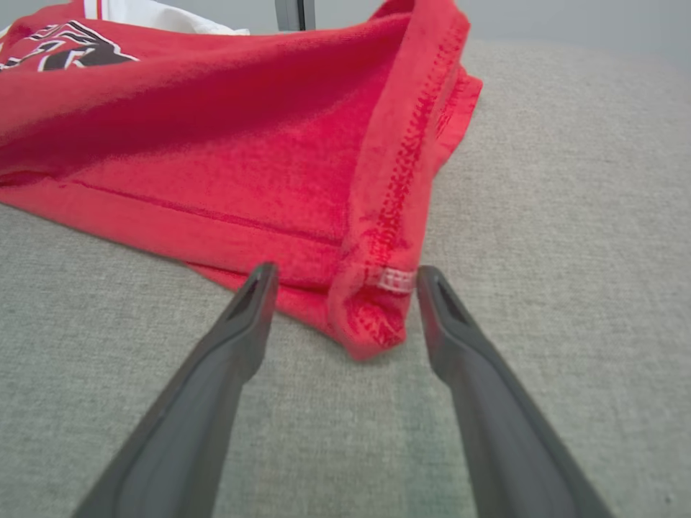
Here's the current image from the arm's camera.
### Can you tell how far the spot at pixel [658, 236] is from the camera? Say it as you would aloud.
Fifteen centimetres

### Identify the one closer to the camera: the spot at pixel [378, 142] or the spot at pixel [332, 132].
The spot at pixel [378, 142]

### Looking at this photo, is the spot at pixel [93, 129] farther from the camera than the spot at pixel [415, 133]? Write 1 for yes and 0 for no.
1

